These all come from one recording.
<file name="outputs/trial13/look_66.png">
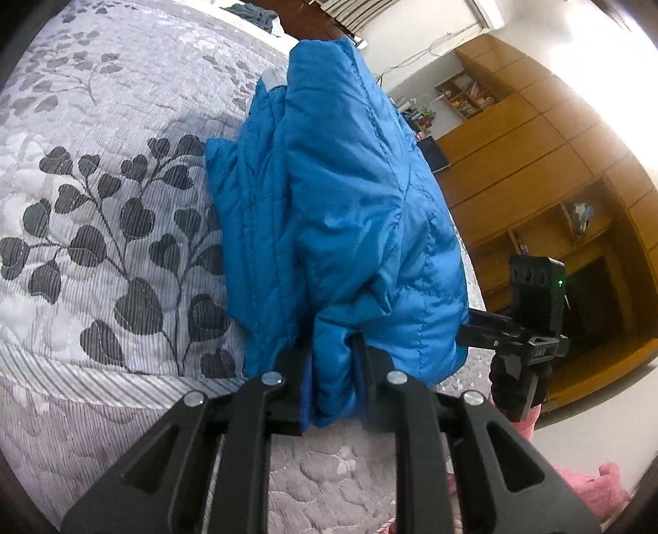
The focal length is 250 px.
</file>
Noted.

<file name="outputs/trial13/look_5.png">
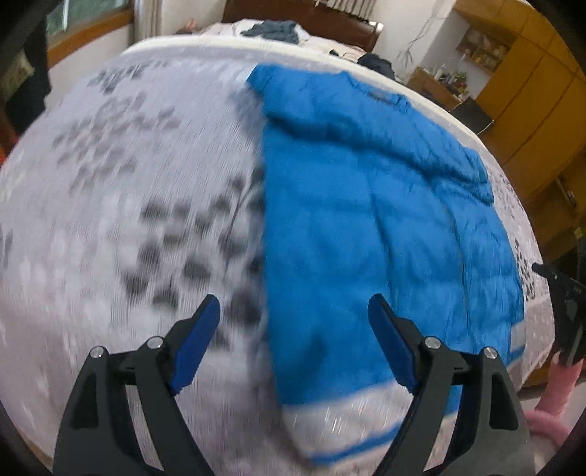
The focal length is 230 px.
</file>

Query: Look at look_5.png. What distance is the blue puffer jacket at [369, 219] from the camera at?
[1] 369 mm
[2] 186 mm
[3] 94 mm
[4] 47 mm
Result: [2]
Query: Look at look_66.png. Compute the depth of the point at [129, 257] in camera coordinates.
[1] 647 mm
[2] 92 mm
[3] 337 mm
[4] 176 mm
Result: [2]
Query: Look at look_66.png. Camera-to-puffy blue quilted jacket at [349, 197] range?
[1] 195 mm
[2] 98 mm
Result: [2]
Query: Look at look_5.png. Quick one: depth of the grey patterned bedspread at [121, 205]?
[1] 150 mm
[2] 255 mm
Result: [1]
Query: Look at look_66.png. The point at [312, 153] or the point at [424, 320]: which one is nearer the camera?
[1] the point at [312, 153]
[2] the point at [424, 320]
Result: [1]
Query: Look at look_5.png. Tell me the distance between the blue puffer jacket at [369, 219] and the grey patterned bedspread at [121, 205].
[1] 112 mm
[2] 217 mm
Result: [2]
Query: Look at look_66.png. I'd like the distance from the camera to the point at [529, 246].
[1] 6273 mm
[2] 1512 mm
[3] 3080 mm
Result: [2]
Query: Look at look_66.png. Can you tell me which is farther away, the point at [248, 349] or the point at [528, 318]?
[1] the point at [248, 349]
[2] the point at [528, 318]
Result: [2]
